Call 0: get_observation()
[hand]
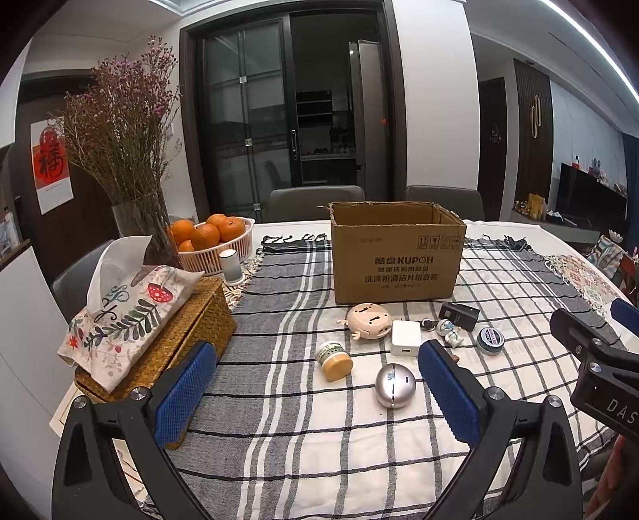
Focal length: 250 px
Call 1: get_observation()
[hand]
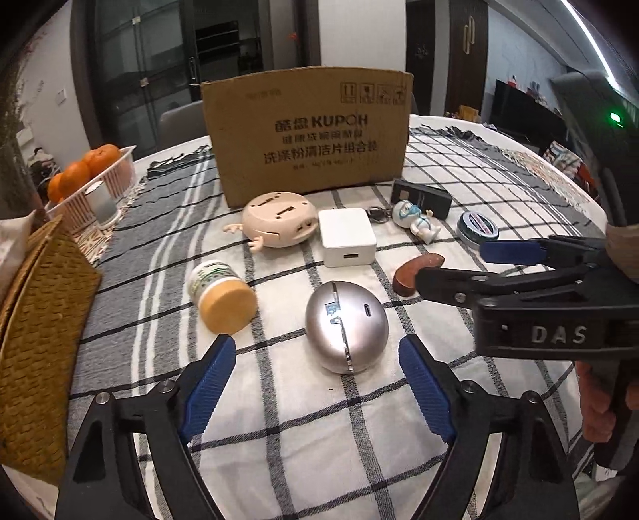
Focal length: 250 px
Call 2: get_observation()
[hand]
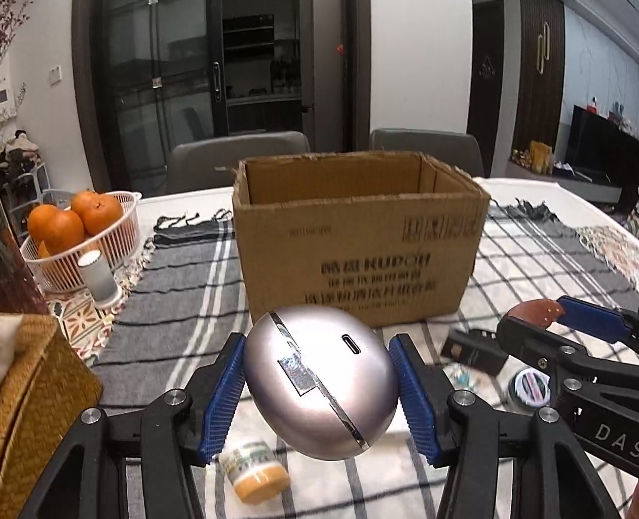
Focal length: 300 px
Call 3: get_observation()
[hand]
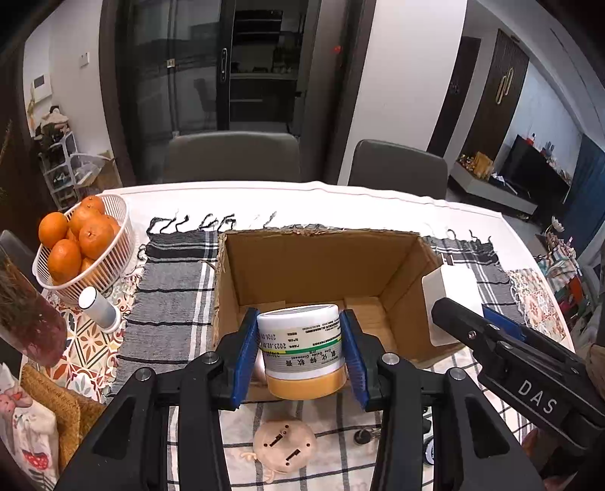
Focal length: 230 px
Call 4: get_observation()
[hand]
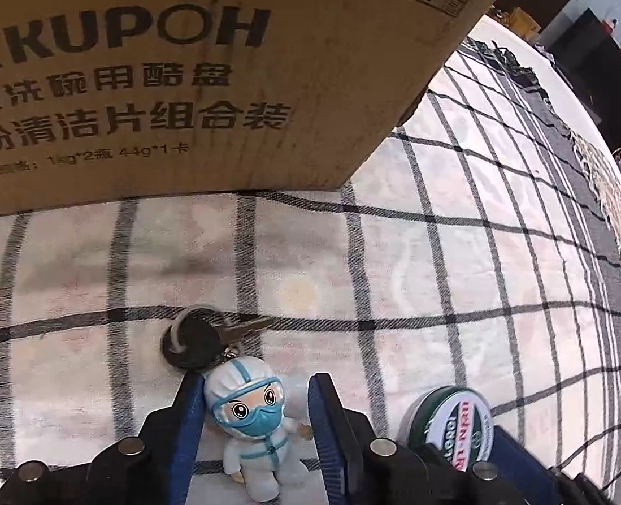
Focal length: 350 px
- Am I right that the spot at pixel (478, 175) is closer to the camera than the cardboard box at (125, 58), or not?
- Nope.
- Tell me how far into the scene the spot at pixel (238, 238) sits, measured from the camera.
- About 146 mm.
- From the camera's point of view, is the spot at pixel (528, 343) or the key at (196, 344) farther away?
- The spot at pixel (528, 343).
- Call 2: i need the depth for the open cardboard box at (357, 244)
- About 244 mm.
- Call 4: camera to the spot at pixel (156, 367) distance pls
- About 114 mm.
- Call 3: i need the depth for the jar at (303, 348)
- About 90 mm.
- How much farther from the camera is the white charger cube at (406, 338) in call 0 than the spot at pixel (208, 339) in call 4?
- 211 mm.
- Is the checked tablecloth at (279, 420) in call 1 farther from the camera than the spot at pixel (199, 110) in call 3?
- Nope.
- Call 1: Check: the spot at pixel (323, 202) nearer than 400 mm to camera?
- Yep.
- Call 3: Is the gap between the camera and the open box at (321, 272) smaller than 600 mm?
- Yep.
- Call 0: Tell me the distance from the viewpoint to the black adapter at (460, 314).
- About 357 mm.
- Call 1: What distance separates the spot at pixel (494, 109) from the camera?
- About 2043 mm.
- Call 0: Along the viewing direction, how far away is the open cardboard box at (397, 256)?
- About 382 mm.
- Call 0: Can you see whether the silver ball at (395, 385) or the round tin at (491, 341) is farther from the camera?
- The round tin.
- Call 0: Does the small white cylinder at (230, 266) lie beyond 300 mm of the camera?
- Yep.
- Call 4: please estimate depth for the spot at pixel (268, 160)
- About 134 mm.
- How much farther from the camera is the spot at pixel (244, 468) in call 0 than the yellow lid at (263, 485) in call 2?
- 44 mm.
